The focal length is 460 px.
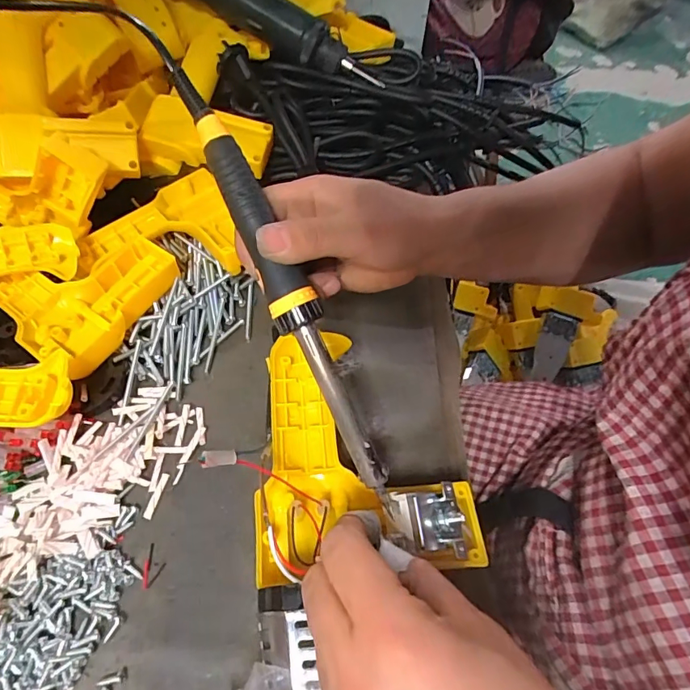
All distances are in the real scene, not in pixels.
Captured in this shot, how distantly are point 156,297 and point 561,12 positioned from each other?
1104mm

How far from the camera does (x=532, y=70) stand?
1.076m

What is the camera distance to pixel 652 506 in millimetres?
250

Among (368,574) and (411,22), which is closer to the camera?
(368,574)

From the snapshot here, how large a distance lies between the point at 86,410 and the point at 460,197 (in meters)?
0.279

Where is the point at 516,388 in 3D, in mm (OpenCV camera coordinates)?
(165, 43, 481)

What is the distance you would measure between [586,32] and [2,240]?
8.288 feet

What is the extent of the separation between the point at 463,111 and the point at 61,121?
363 mm

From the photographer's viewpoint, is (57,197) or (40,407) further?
(57,197)

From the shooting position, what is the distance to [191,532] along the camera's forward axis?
0.873ft

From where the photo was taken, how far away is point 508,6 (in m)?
0.949

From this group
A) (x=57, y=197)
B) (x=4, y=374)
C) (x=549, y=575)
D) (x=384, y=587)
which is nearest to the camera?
(x=384, y=587)

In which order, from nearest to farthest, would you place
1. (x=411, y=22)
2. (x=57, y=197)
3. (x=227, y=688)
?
(x=227, y=688)
(x=57, y=197)
(x=411, y=22)

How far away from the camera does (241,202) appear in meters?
0.218

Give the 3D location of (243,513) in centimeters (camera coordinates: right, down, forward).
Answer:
(-6.3, 10.1, 27.2)

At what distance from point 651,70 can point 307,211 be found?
246.8 cm

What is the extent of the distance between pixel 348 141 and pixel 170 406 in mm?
291

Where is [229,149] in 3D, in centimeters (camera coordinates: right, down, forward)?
(-5.9, -9.6, 22.0)

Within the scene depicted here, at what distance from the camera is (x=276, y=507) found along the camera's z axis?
0.856 ft

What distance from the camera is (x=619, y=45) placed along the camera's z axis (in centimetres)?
215.8

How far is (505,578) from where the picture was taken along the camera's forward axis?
0.336 metres

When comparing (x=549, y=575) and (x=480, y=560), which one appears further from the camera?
(x=549, y=575)

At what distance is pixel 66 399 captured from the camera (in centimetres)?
27.1
